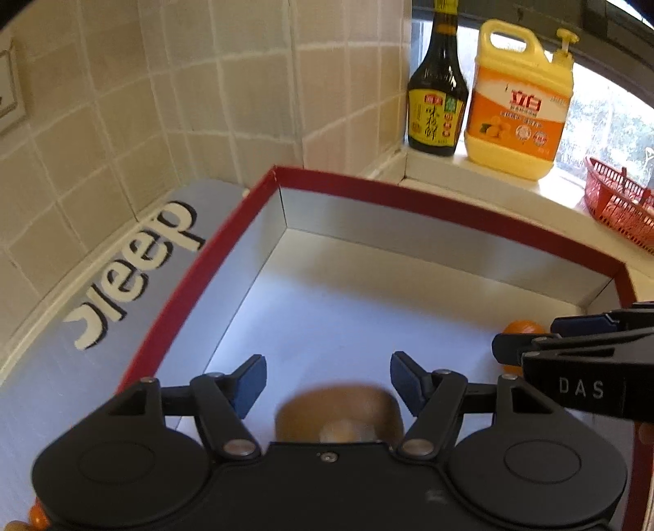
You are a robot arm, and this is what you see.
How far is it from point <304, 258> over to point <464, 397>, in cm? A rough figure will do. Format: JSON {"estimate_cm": 19}
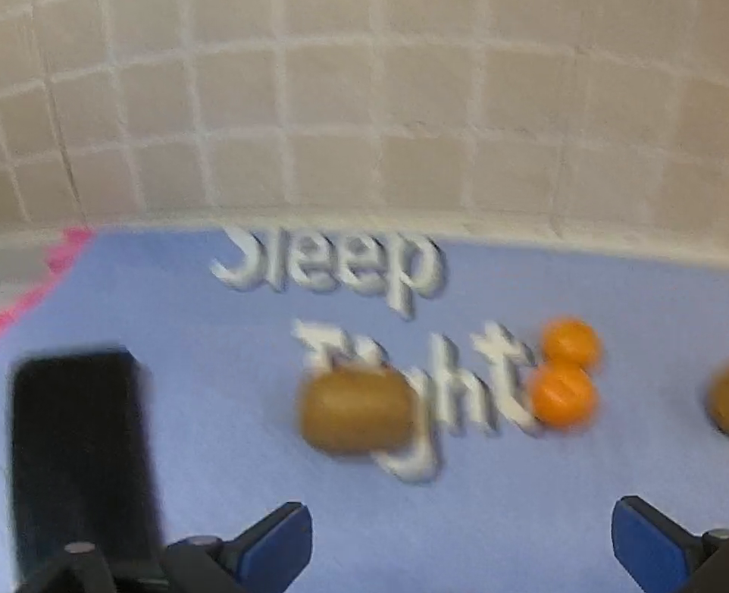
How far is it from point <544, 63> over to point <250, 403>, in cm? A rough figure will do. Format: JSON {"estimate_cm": 31}
